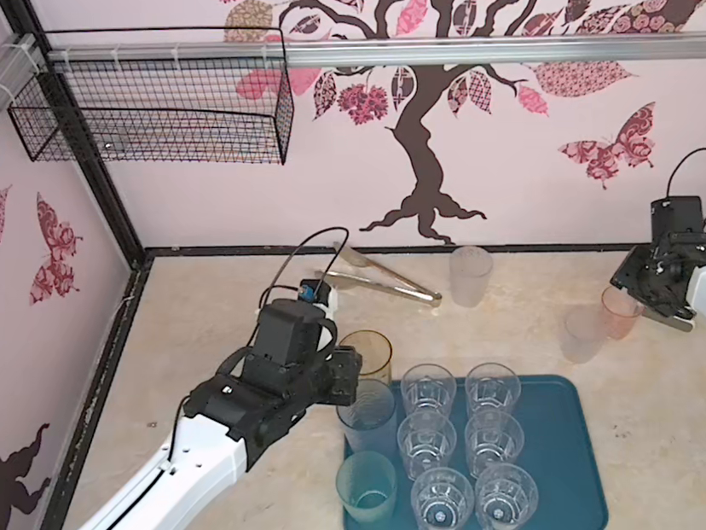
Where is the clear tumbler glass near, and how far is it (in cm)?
(489, 438), 94.2 cm
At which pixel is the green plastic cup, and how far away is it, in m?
(366, 480), 0.868 m
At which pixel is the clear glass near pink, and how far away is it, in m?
(429, 388), 1.008 m
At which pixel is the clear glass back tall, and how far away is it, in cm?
(471, 266), 112.3 cm
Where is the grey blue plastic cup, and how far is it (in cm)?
(366, 427), 92.6 cm
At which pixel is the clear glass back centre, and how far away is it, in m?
(506, 497), 0.898 m
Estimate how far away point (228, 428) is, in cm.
54.0
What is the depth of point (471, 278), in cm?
112.6
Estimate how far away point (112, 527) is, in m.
0.454
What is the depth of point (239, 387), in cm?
57.9
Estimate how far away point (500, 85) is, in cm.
102.1
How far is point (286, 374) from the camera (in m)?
0.600
